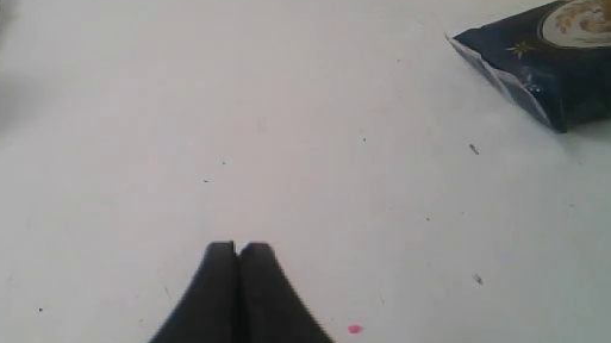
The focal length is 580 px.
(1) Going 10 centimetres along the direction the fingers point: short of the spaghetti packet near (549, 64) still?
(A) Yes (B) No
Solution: A
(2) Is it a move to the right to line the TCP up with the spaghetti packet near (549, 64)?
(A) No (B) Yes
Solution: B
